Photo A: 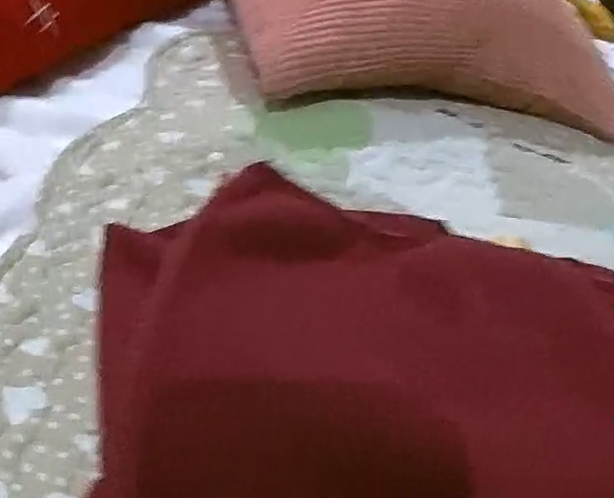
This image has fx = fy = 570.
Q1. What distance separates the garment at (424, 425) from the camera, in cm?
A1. 17.9

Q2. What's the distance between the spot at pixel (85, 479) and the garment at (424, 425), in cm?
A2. 11.6

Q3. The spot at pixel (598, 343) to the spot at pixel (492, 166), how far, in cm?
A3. 17.0

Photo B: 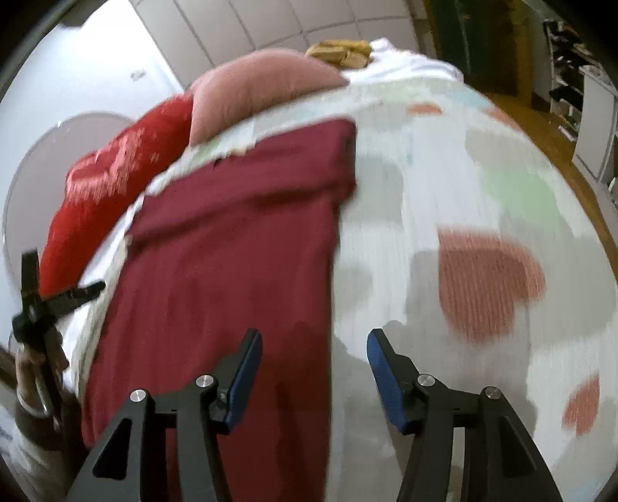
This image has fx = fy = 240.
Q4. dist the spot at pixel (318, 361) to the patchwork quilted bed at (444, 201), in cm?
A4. 16.8

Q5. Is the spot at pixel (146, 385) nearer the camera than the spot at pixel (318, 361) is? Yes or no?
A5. no

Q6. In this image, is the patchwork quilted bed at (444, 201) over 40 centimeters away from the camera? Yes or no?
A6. no

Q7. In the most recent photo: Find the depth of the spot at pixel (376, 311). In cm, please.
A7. 15.4

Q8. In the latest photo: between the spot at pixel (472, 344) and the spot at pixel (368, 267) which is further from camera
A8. spot at pixel (368, 267)

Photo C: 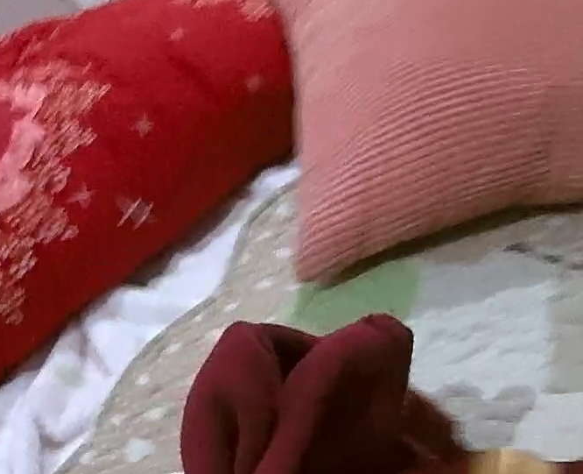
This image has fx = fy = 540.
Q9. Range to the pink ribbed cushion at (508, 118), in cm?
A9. 31.2

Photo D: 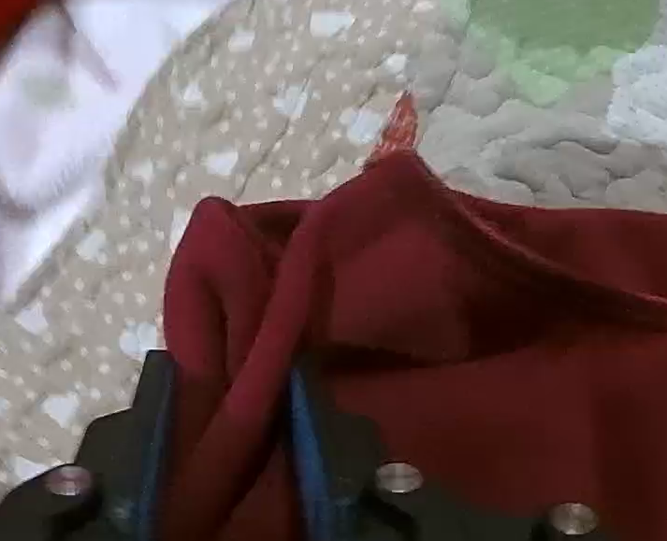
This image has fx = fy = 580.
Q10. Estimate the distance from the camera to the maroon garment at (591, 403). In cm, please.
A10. 13.2

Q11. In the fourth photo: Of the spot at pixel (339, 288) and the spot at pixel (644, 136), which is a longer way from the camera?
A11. spot at pixel (644, 136)

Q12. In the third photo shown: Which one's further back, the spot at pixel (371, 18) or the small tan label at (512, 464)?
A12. spot at pixel (371, 18)

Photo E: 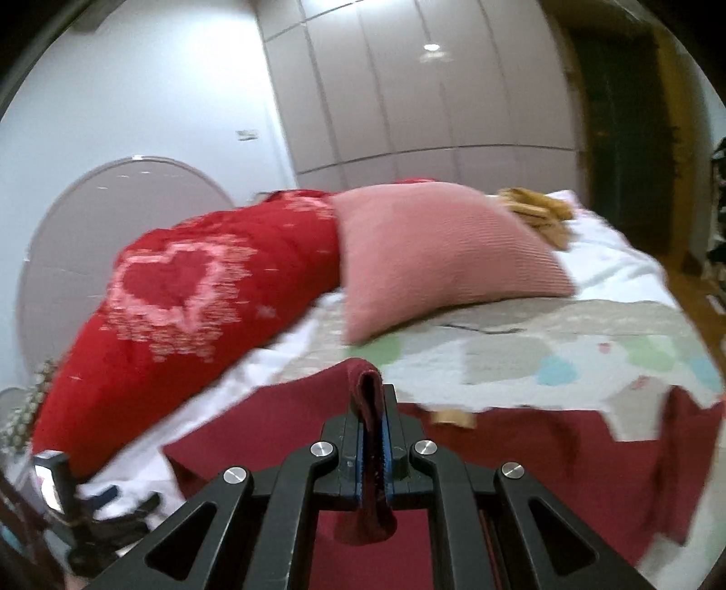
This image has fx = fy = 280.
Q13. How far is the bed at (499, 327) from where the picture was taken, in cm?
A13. 35.6

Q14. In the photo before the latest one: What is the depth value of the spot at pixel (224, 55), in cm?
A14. 20.3

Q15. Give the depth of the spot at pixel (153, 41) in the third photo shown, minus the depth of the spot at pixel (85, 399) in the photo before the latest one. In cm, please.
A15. 34.9

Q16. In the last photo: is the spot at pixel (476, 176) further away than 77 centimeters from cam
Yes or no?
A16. yes

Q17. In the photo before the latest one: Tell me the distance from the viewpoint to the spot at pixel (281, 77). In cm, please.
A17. 19.7

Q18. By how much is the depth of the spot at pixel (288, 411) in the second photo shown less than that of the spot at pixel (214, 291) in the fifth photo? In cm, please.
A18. 27.8

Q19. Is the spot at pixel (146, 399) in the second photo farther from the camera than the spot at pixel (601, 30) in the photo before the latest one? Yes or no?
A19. no

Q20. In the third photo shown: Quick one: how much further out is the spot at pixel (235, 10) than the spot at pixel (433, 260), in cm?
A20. 21.0

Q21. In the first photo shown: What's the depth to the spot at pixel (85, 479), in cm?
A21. 16.9

